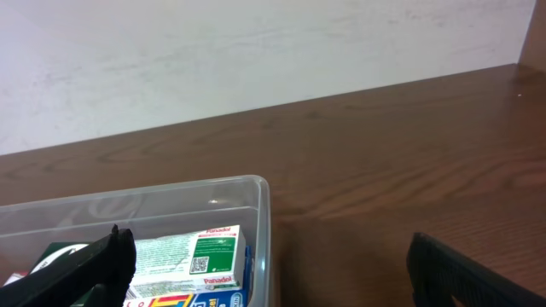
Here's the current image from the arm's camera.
The container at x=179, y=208 left of the gripper? (yes/no)
Yes.
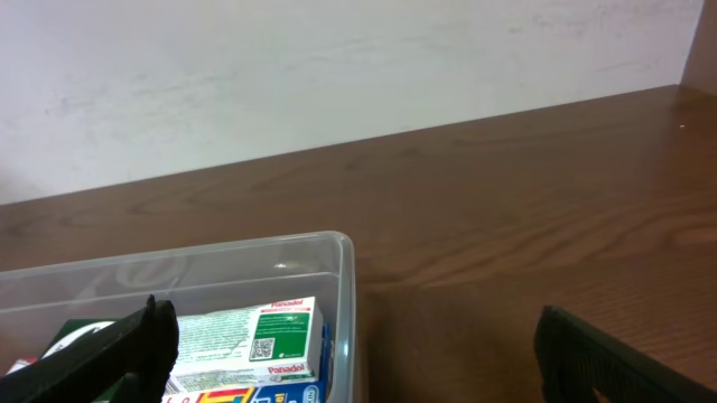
The container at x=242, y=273 left of the gripper? (yes/no)
Yes.
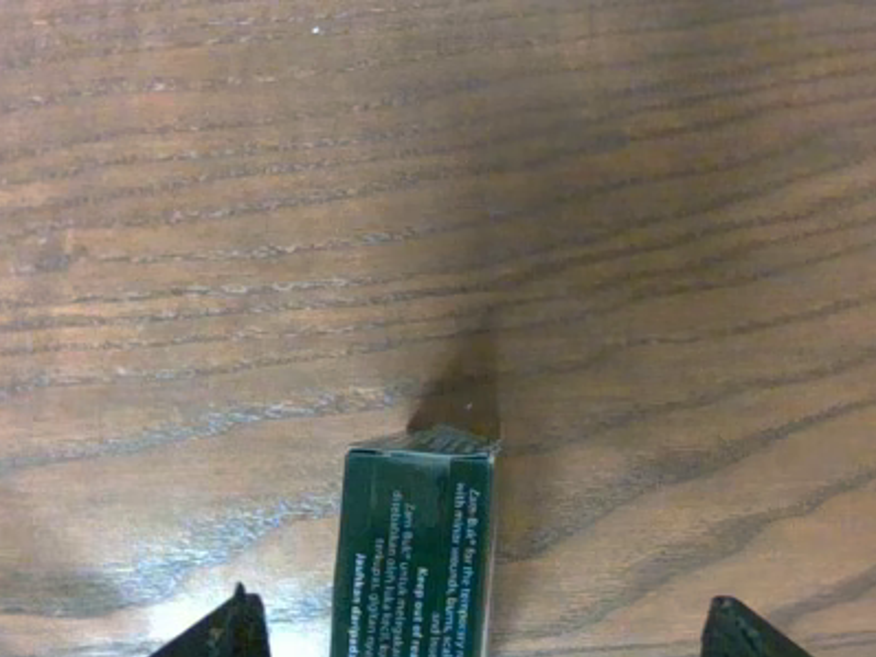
The dark green box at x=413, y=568 left of the gripper? (yes/no)
Yes.
